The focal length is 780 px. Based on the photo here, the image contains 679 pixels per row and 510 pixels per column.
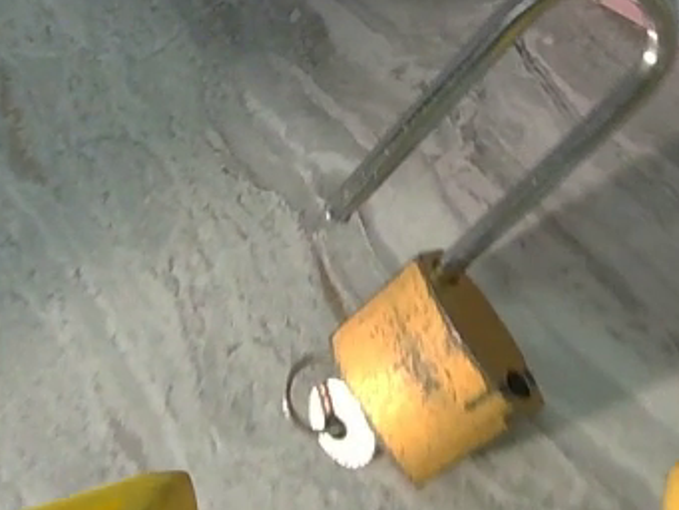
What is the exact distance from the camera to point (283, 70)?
0.518 ft

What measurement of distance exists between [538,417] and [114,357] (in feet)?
0.303

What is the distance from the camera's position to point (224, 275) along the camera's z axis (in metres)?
0.161

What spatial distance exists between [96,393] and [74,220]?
0.039 metres

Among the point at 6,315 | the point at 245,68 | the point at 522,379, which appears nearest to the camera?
the point at 522,379

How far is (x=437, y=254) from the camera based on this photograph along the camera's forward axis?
4.93 inches

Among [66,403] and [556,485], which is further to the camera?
[66,403]

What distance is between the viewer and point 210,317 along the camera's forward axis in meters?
0.162

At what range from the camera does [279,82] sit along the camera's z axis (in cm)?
15.8

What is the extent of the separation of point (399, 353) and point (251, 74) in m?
0.071

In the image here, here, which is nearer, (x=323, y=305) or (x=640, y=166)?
(x=640, y=166)

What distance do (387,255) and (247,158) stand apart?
3.8 centimetres

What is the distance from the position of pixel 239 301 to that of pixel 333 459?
0.036m

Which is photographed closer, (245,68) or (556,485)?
(556,485)

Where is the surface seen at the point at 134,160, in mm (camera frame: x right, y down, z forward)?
(-44, -21, 175)

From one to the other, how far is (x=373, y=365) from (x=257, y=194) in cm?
4.8

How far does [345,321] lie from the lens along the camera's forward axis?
134 millimetres

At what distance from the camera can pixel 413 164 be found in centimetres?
14.2

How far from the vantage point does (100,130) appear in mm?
180

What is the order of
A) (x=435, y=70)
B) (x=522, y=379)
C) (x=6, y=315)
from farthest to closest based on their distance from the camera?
1. (x=6, y=315)
2. (x=435, y=70)
3. (x=522, y=379)

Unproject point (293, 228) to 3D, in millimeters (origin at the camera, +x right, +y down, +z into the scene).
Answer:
(-9, -5, 154)

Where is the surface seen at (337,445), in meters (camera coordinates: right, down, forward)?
(0.000, 0.035, 0.145)

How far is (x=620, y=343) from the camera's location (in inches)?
4.82
